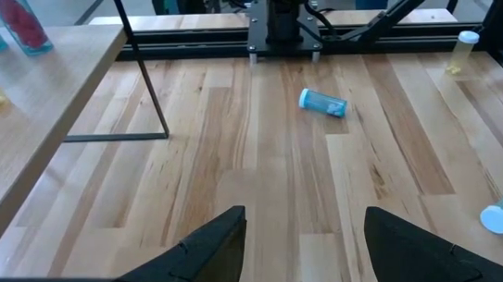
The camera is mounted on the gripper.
Question: Work out how far left or right the blue bottle seen at (498,216) is from the claw. Reply in plain English.
Answer: It's 19.6 cm to the right.

Question: How much reach is still needed along the approach axis to get level with the blue bottle seen at (498,216)? Reply in plain English.
Answer: That'd be 15.7 cm.

